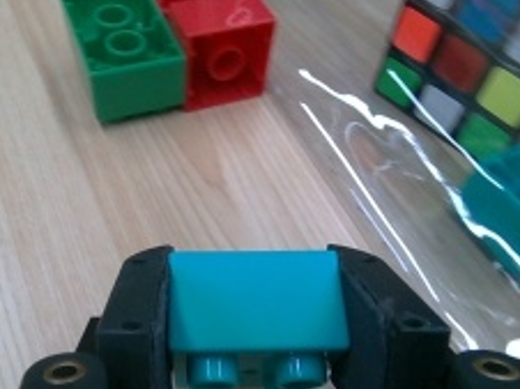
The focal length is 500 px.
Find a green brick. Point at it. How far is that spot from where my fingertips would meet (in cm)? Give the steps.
Where the fingertips would meet: pixel (245, 280), depth ≈ 11.2 cm
Green brick: pixel (134, 60), depth ≈ 16.5 cm
Ahead = object depth - fingertip depth = 16.5 - 11.2 = 5.3 cm
Right of the fingertips ≈ -3.2 cm
Down from the fingertips ≈ -6.9 cm
Total distance = sqrt(ahead^2 + right^2 + down^2) = sqrt(5.3^2 + (-3.2)^2 + (-6.9)^2) = 9.3 cm
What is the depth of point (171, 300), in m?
0.087
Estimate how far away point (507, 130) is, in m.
0.159
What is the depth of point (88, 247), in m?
0.150
